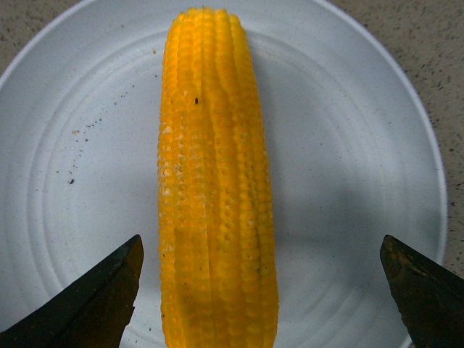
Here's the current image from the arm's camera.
> For the part of the plate at x=357, y=170 to be deleted by the crop, which half of the frame should be trimmed off, left or right?
right
> If you faced the camera, which of your ears, left or right, would be farther from the plate at x=357, y=170?
right
